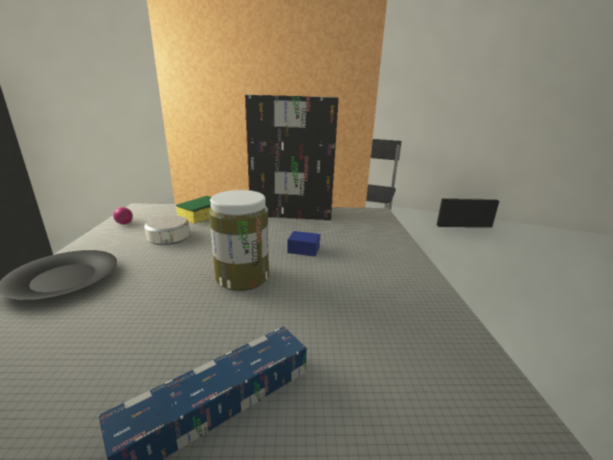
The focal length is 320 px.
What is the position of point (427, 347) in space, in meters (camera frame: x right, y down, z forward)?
(0.151, 0.146, 0.397)

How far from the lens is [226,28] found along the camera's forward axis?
1001mm

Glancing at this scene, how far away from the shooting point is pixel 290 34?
39.86 inches

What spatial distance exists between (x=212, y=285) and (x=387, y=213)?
1.711 feet

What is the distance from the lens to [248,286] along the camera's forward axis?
19.36 inches

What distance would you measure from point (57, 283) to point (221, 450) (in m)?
0.399

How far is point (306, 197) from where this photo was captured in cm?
77.4

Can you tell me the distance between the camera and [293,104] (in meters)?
0.695

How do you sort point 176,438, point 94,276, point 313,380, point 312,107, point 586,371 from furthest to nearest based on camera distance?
point 586,371, point 312,107, point 94,276, point 313,380, point 176,438

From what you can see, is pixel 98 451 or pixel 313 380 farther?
pixel 313 380

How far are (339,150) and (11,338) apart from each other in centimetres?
99.8

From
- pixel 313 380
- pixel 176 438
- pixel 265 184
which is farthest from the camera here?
pixel 265 184

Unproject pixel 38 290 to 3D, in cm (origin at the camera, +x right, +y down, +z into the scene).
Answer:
(-40.0, 9.1, 47.7)

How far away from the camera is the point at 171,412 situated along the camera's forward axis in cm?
26.7

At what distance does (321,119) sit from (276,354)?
0.530 meters

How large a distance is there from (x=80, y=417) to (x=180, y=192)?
3.250 ft

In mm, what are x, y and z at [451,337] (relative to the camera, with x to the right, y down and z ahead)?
(188, 140, 414)

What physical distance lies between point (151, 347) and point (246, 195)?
9.36 inches

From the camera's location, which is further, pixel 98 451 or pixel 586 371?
pixel 586 371

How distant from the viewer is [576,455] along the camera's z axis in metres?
0.280

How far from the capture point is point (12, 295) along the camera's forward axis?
0.448m

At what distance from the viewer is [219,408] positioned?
0.948ft
